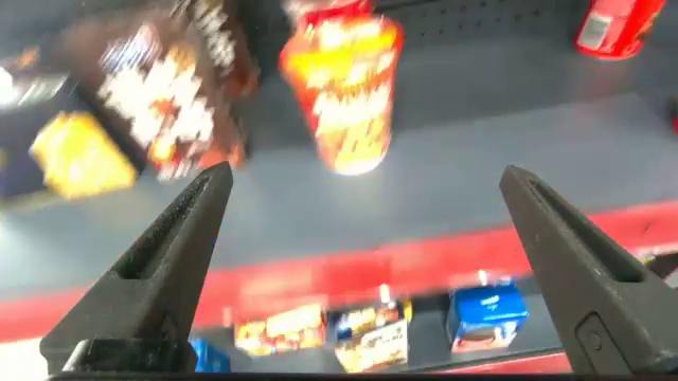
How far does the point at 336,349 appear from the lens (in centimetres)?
48.4

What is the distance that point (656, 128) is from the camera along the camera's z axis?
309 millimetres

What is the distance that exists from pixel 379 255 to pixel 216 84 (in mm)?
189

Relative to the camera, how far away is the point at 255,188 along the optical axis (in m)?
0.321

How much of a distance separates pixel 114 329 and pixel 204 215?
0.039m

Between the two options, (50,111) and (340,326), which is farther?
(340,326)

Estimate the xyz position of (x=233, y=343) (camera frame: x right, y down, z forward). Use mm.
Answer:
(-186, 265, 617)

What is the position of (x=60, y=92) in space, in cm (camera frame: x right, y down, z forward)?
(-22.0, -8.1, 27.6)

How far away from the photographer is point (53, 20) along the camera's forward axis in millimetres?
374

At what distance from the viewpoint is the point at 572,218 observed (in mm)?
93

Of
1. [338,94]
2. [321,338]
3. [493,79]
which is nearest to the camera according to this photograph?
[338,94]

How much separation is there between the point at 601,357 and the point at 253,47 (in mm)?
427

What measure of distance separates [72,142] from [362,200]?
26.0 centimetres

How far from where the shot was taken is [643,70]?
0.364 m

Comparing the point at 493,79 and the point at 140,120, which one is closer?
the point at 140,120

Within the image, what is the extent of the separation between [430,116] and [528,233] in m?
0.270

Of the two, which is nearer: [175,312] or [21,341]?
[175,312]

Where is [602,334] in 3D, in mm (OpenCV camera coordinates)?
(56, 30, 74)

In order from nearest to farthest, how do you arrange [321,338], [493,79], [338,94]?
[338,94], [493,79], [321,338]

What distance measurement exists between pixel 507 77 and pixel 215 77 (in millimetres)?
305

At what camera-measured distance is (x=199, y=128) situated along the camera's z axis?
0.301m

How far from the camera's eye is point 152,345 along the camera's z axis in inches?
2.56

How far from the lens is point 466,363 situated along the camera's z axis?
0.572m
